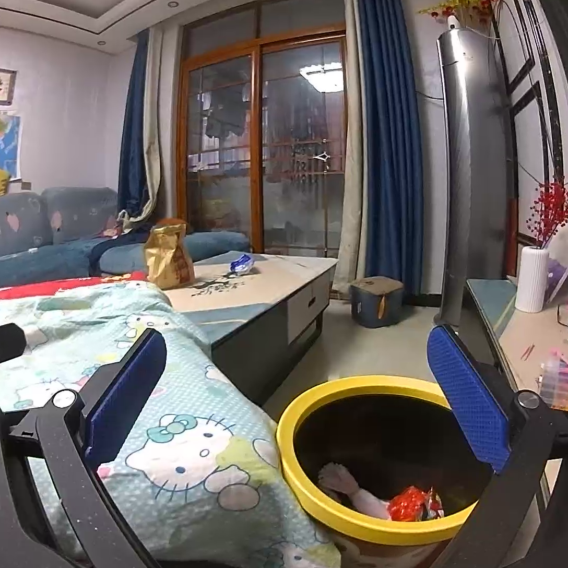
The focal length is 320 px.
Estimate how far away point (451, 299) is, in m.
1.67
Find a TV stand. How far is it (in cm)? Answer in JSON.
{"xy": [532, 336], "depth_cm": 62.1}
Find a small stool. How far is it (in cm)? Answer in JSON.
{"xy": [375, 302], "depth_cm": 177.4}
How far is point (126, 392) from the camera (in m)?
0.08
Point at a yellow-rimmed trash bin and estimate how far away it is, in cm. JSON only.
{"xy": [292, 414], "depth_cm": 32.5}
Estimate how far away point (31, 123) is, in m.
2.22
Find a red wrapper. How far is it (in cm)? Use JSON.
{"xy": [412, 503], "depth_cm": 31.5}
